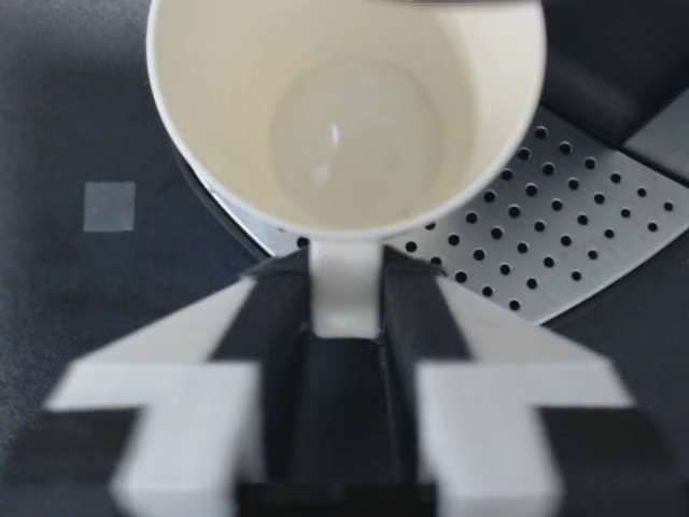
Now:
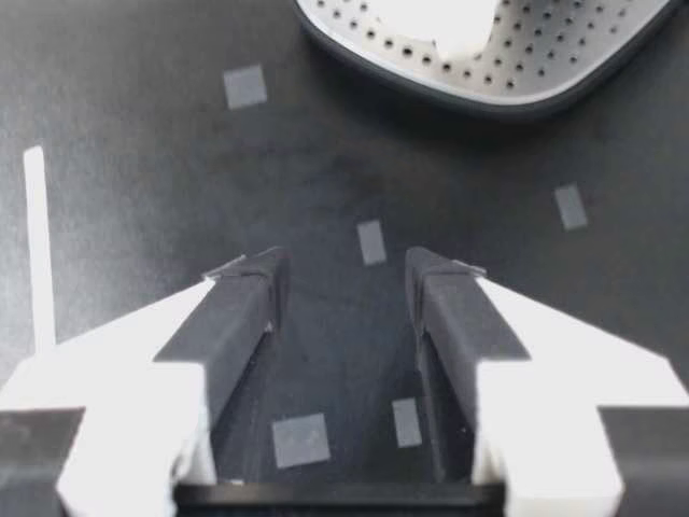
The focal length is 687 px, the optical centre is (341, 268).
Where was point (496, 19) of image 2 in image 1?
[430, 227]
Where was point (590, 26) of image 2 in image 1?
[550, 261]
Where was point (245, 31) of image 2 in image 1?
[127, 131]
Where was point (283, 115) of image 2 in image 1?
[149, 259]
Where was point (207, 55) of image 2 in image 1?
[71, 152]
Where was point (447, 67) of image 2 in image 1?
hidden
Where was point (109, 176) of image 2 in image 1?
out of view
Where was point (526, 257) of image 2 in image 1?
out of view
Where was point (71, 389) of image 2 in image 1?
on the gripper
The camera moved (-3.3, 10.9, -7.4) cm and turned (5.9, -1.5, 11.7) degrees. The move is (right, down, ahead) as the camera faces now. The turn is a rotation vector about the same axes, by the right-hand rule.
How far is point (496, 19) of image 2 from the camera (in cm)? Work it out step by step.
Match in image 1: (430, 227)
Lens distortion: small
Without the rotation = (430, 227) rotated by (-5.9, 1.5, -11.7) degrees = (445, 278)
Disparity in y = 278 - 19 = 259 px
Pixels from centre = 278 - 268 = 10 px
Depth = (focal length * move down - pixels from centre * move ahead) / disparity = (687 * 10.9 - 10 * (-7.4)) / 259 = (7488.3 - (-74)) / 259 = 7562.3 / 259 = 29.2 cm
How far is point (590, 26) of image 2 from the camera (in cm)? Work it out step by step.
Match in image 1: (550, 261)
Lens distortion: small
Without the rotation = (550, 261) rotated by (-5.9, 1.5, -11.7) degrees = (571, 287)
Disparity in y = 287 - 26 = 261 px
Pixels from centre = 287 - 268 = 19 px
Depth = (focal length * move down - pixels from centre * move ahead) / disparity = (687 * 10.9 - 19 * (-7.4)) / 261 = (7488.3 - (-140.6)) / 261 = 7628.9 / 261 = 29.2 cm
